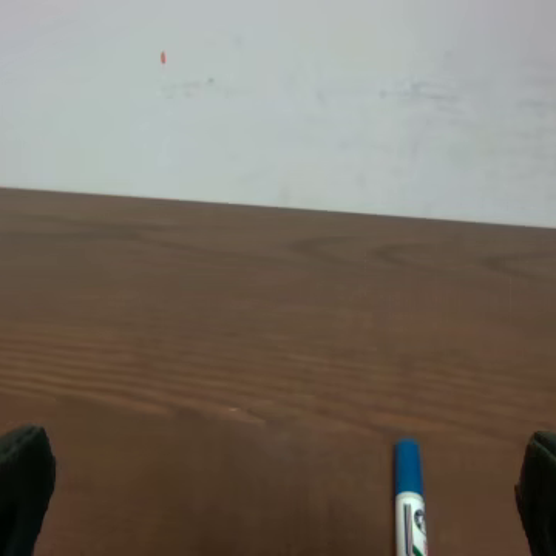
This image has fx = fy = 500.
Prompt: What would it take, sideways and vertically, for the arm to point at the blue marker?
Response: The gripper is lined up with the blue marker once it moves 6.7 cm right and 14.8 cm down.

Prompt: Along the gripper's pointing direction, would the blue marker lie beyond a 7 cm advance?
Response: yep

